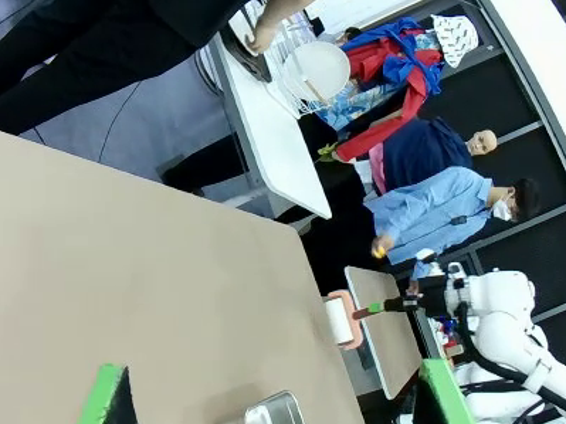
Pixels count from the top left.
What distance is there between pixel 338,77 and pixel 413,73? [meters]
Approximately 0.30 meters
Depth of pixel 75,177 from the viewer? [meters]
Approximately 0.58 meters
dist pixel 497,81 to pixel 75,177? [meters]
Approximately 3.03 meters
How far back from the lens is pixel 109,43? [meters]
Approximately 1.09 meters
